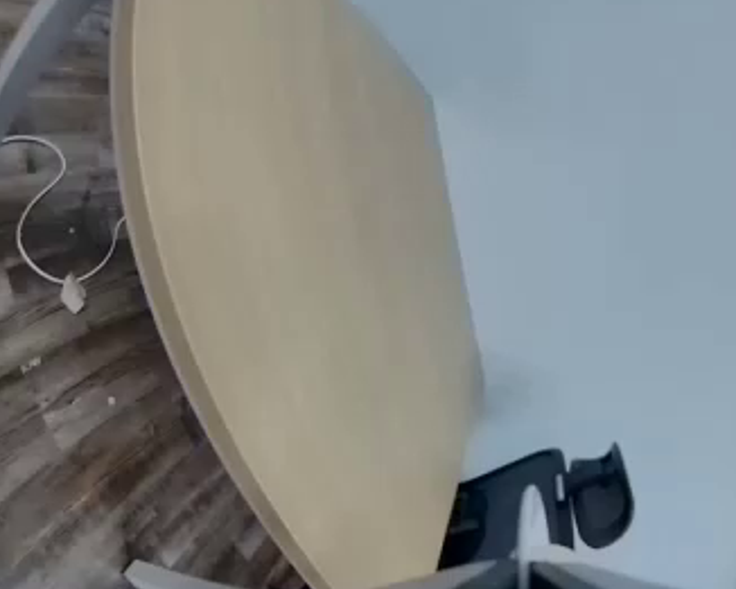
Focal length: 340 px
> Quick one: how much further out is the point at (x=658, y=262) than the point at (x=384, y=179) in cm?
14.7
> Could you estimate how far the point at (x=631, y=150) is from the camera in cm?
81.9
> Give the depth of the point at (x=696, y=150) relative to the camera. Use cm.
72.4
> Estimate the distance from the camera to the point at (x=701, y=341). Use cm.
79.0
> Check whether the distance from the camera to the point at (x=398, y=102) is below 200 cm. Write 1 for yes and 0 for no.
1
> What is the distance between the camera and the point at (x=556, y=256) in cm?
97.3
